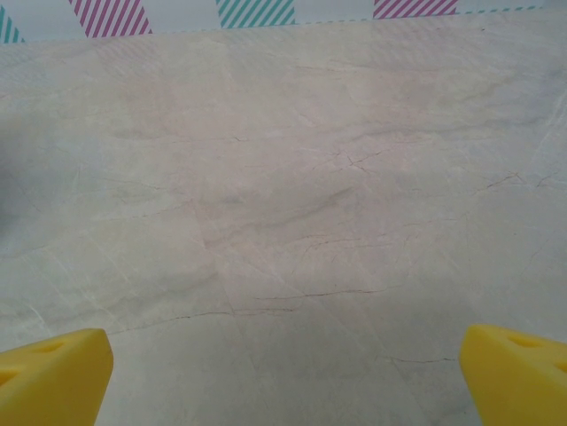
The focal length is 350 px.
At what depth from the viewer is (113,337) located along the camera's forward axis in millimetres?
172

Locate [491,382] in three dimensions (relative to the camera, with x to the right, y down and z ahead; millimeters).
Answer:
(50, 40, 82)

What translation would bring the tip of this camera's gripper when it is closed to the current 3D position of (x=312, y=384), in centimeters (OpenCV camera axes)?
(1.3, 3.8, 5.7)

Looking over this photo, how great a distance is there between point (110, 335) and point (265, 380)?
8.2 centimetres

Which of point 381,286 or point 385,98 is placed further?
point 385,98

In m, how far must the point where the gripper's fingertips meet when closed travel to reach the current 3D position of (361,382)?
0.075

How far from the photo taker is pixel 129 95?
318mm

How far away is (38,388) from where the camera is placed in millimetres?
69

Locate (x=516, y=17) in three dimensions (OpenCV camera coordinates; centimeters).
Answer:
(23.5, -19.4, 34.1)

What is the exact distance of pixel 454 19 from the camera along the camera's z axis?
351 mm

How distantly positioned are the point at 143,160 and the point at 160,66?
14.3cm

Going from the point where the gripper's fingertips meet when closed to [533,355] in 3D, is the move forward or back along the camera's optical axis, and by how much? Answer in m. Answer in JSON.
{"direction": "back", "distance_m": 0.021}

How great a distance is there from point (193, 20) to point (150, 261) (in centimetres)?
33.0

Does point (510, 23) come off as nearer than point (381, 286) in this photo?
No

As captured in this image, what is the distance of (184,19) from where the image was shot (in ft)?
1.335

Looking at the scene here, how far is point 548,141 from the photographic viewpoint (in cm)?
22.8

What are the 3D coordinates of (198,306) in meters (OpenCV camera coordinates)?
(-0.041, 0.047, 0.178)

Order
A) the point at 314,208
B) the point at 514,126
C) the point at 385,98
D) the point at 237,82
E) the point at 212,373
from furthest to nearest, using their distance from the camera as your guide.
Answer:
1. the point at 237,82
2. the point at 385,98
3. the point at 514,126
4. the point at 314,208
5. the point at 212,373

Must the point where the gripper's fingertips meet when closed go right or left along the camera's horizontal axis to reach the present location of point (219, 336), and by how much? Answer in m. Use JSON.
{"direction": "left", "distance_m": 0.030}

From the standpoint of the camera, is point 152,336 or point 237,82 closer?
point 152,336

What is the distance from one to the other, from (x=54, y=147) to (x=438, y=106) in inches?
11.95

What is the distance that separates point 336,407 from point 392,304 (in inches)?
2.14

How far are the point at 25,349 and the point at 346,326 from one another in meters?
0.126

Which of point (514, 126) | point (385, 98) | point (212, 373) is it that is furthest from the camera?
point (385, 98)

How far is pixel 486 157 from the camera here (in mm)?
225

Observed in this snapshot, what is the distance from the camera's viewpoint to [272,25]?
15.86 inches

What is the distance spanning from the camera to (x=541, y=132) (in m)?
0.234
